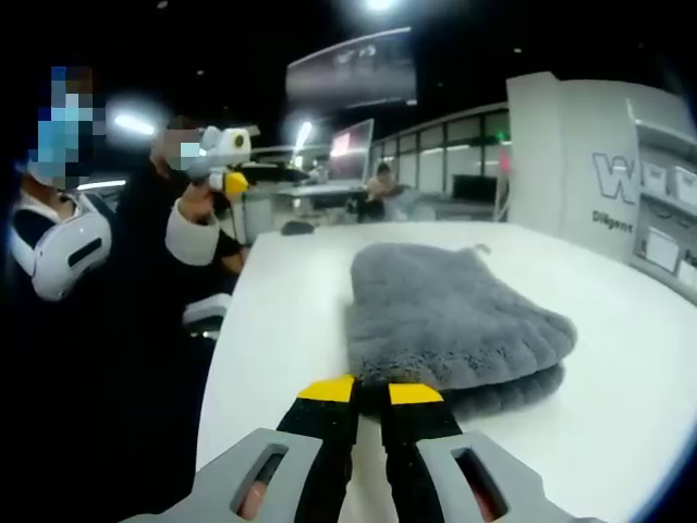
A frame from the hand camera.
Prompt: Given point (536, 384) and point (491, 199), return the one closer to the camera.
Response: Point (536, 384)

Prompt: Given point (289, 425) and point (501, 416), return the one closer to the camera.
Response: Point (289, 425)

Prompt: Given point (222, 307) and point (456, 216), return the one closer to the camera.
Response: Point (222, 307)

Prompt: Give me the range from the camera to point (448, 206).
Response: 220.5 centimeters

